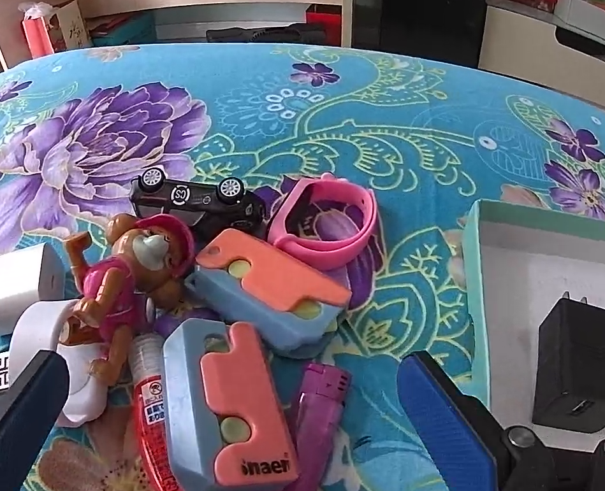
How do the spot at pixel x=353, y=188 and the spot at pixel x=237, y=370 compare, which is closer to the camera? The spot at pixel x=237, y=370 sits closer.
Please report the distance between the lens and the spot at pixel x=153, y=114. I'd say 28.8 centimeters.
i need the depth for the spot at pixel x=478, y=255 The spot at pixel x=478, y=255 sits about 16.3 centimeters away.
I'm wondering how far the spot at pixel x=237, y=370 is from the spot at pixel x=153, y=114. About 23.8 centimeters apart.
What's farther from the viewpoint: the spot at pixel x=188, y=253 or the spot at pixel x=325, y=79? The spot at pixel x=325, y=79 is more distant.
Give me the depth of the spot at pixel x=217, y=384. About 12.4 centimeters from the camera.
